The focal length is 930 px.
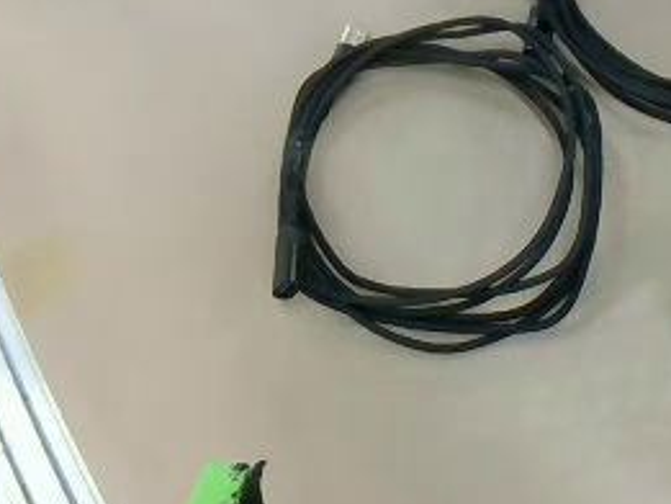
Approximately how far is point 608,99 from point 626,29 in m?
0.044

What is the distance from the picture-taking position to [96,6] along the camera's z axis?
1.840 feet

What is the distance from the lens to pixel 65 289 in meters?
0.489

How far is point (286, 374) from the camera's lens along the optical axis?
0.438 metres

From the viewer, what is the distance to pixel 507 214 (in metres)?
0.439

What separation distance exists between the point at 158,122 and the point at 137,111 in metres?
0.017

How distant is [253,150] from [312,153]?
1.31 inches

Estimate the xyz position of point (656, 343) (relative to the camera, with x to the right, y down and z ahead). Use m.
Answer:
(0.142, 0.042, 0.398)

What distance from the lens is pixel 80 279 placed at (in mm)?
488

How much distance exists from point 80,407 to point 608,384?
259mm

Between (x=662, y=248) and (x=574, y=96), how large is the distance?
0.084 meters

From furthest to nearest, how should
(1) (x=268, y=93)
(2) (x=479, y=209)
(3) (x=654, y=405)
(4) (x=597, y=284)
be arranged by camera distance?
(1) (x=268, y=93)
(2) (x=479, y=209)
(4) (x=597, y=284)
(3) (x=654, y=405)

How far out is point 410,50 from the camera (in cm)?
47.4

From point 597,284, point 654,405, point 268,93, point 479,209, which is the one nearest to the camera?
point 654,405

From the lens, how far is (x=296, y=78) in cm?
50.1

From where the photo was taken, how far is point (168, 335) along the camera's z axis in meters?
0.463

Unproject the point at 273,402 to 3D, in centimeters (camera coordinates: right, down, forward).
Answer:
(-3.0, 7.0, 43.5)

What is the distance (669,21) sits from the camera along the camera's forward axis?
0.456 meters

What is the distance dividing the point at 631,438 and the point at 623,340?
0.147ft

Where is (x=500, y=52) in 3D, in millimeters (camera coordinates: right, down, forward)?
(81, -100, 453)

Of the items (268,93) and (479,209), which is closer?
(479,209)
